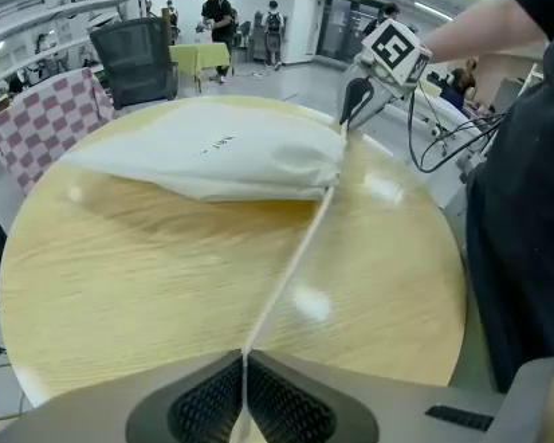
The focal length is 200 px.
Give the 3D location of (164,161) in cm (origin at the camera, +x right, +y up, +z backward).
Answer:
(-11.7, 6.7, -19.5)

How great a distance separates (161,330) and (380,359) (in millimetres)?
161

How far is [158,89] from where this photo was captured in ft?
4.195

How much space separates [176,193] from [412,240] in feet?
0.878

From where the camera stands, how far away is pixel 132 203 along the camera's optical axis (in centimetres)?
17.7

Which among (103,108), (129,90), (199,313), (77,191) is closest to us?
(199,313)

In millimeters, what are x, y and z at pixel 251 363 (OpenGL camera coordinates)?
(-11, -71, -86)

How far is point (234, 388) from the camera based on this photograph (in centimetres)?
7.8

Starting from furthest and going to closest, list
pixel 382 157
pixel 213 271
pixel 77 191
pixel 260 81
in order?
1. pixel 260 81
2. pixel 382 157
3. pixel 77 191
4. pixel 213 271

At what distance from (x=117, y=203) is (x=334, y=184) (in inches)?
9.80

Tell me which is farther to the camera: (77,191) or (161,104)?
(161,104)

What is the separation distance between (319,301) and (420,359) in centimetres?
10.2

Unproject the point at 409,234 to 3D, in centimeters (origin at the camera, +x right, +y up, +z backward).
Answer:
(15.9, -1.1, -22.8)

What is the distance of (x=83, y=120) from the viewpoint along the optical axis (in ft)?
2.874

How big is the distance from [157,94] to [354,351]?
1.853 m

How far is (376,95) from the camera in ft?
1.076

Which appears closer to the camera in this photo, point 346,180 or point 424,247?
point 424,247

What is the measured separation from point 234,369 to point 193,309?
58mm

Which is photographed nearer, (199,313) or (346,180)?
(199,313)

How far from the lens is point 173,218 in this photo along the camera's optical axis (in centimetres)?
17.4

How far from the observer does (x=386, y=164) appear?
1.110ft

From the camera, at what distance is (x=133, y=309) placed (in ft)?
0.369

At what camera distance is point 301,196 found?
21.6 cm
